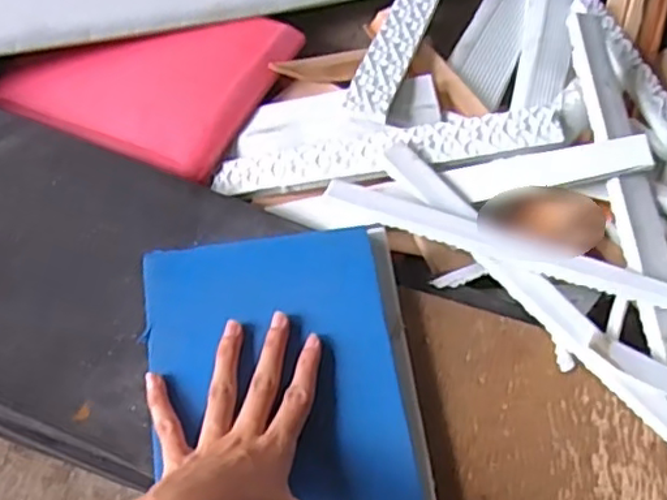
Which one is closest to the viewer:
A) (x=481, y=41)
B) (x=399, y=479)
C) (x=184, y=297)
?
(x=399, y=479)

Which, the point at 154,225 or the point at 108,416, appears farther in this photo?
the point at 154,225

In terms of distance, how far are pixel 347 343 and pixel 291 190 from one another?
0.511ft

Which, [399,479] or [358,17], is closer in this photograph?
[399,479]

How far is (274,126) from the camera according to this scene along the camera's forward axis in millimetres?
611

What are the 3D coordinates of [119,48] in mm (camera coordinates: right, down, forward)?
(-184, -173, 652)

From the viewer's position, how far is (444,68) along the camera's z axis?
637mm

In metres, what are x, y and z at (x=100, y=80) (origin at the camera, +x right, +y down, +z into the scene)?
(-0.194, -0.142, 0.633)

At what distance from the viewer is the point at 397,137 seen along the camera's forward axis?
569 mm

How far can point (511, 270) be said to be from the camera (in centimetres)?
51.4

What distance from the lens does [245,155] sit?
603mm

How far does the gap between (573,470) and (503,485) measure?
45 millimetres

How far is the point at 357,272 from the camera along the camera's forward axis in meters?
0.498

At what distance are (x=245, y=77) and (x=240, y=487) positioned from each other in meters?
0.372

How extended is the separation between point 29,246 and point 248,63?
0.762 ft

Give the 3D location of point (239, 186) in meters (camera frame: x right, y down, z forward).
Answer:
(-0.074, -0.049, 0.589)

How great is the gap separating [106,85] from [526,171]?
35.0 cm

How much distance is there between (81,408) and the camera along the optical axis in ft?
1.605

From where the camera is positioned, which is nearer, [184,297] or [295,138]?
[184,297]

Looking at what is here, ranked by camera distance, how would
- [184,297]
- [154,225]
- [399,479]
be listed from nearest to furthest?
[399,479], [184,297], [154,225]

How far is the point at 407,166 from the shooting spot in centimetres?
55.4

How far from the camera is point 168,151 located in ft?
1.937
